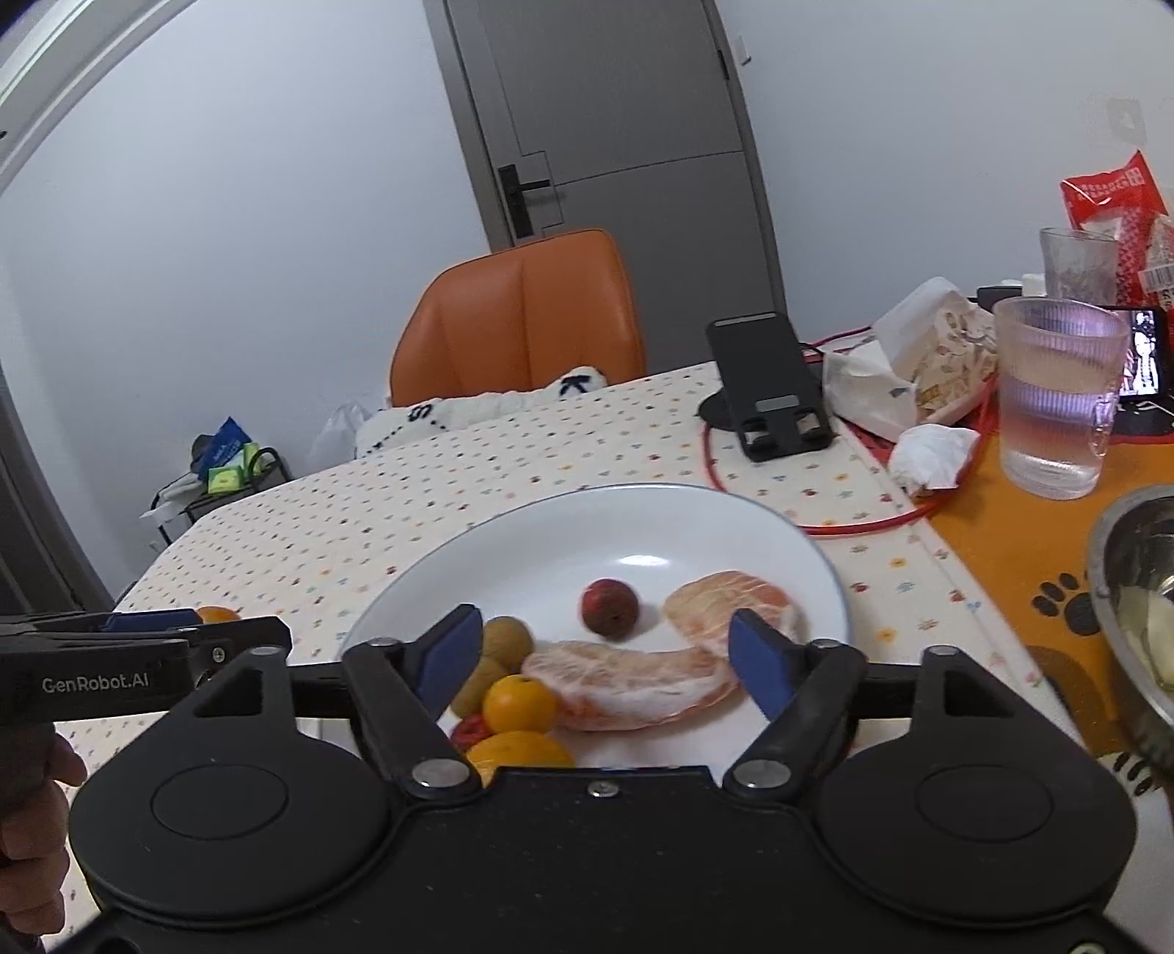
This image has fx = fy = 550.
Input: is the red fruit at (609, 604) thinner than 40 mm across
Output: Yep
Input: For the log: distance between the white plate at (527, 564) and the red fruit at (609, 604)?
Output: Approximately 65 mm
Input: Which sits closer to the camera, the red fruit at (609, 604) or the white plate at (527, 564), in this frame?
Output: The red fruit
